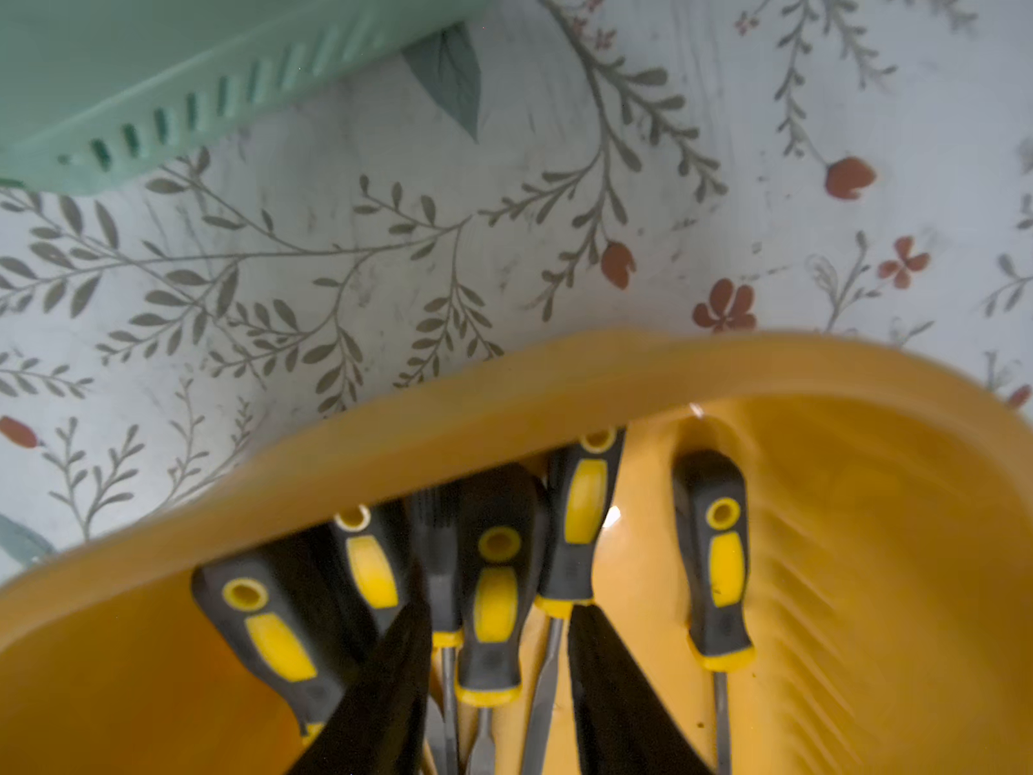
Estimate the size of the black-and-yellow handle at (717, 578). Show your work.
Physical span ≈ 6.4 cm
Edge pixels: (705, 450), (726, 671)
Span in the image = sqrt((726 - 705)^2 + (671 - 450)^2) = 222 px
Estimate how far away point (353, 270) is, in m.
0.104
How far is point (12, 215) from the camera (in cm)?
9.7
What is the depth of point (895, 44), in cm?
9.7
